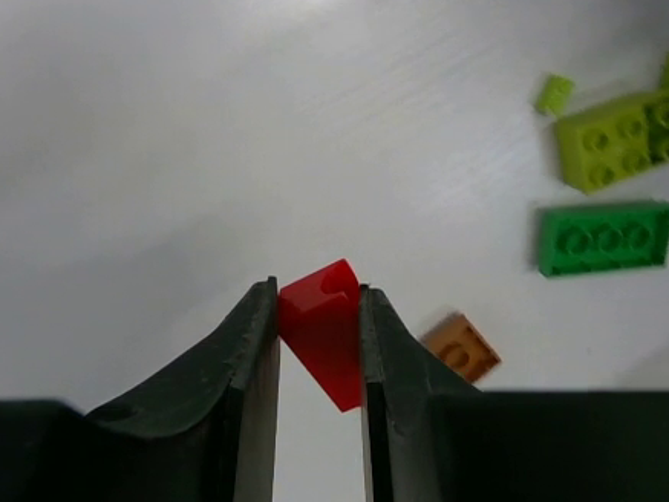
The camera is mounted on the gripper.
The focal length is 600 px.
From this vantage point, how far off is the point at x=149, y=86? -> about 8.8 inches
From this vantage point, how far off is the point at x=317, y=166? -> about 9.8 inches
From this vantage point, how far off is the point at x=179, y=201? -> about 9.6 inches
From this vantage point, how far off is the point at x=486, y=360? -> about 11.5 inches
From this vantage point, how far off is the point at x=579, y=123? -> about 9.8 inches
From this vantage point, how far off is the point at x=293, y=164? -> about 9.7 inches
